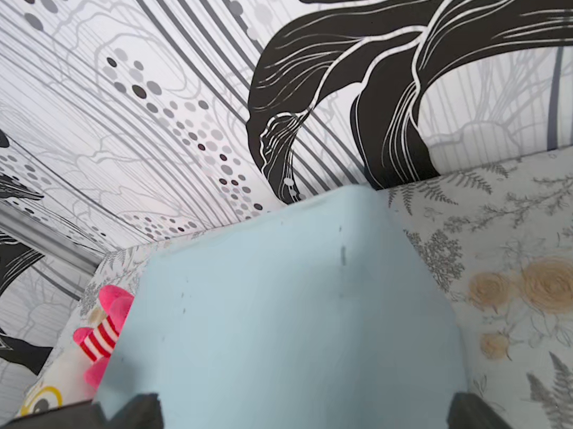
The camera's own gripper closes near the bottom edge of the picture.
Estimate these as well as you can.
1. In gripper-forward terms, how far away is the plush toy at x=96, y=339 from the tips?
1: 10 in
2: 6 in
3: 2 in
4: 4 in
1
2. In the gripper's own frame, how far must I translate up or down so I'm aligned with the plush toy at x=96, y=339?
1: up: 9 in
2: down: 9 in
2
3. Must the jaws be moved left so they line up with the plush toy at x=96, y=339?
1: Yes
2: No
1
